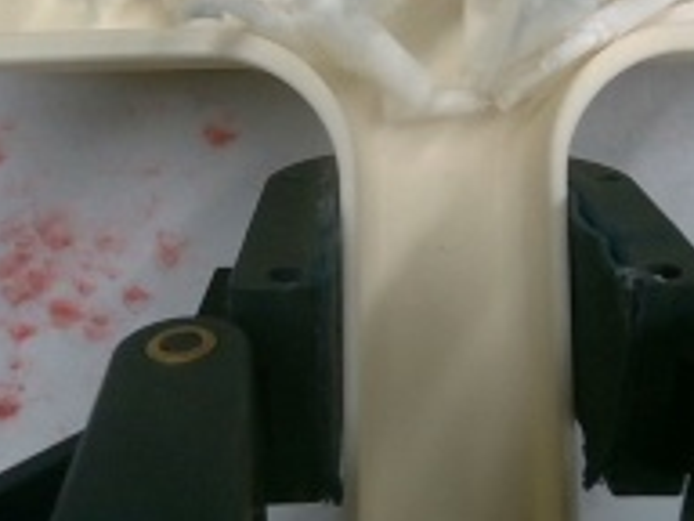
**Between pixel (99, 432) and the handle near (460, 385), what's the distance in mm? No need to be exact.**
49 mm

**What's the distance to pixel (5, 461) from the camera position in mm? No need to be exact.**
118 mm

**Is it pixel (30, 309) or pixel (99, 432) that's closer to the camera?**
pixel (99, 432)

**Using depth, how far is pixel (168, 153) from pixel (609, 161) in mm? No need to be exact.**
63 mm

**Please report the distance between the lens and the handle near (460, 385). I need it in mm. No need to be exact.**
97 mm

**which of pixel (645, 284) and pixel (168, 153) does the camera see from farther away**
pixel (168, 153)

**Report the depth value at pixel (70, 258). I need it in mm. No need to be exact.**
115 mm

